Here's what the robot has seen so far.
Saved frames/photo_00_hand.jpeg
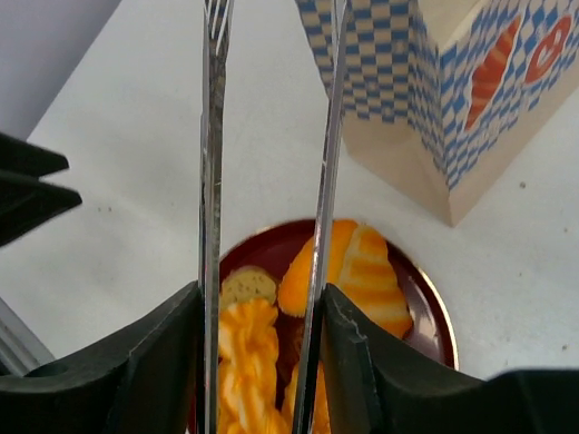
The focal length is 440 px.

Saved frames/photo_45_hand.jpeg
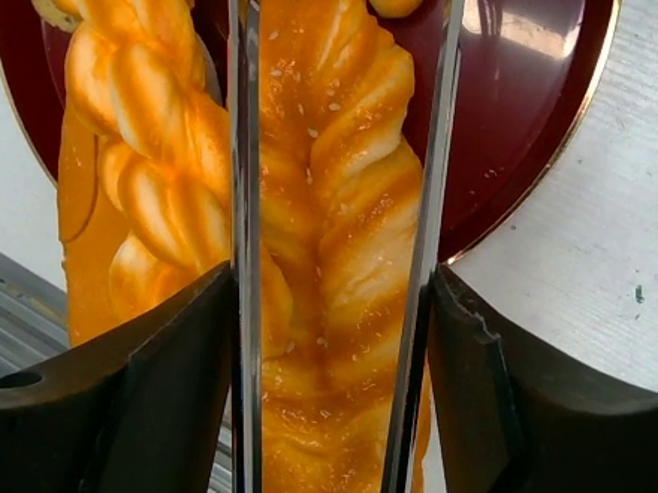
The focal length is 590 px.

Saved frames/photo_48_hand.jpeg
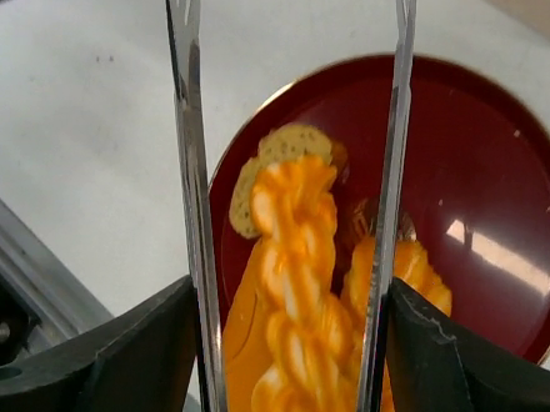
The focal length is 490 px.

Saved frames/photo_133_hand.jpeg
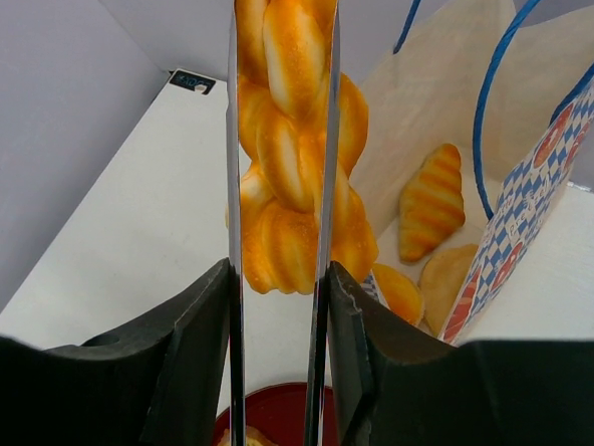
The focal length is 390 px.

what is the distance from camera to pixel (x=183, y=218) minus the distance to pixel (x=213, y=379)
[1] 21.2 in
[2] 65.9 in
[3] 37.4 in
1
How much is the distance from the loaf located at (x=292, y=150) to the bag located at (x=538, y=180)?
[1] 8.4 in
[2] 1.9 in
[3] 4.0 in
1
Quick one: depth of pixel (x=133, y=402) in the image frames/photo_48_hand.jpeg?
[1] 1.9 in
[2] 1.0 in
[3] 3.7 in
3
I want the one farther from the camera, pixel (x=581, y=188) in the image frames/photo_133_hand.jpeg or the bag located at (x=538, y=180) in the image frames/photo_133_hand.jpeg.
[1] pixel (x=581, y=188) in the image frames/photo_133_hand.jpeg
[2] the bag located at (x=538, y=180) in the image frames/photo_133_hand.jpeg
1
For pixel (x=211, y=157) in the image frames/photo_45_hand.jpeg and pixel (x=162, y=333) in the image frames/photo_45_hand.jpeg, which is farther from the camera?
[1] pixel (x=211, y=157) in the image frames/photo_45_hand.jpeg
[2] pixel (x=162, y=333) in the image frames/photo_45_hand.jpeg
1
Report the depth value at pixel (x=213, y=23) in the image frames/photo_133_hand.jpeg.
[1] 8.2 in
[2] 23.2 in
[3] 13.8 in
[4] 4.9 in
2
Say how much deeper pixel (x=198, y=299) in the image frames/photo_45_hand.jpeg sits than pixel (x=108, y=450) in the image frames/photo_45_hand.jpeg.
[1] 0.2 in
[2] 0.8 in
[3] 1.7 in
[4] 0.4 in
3
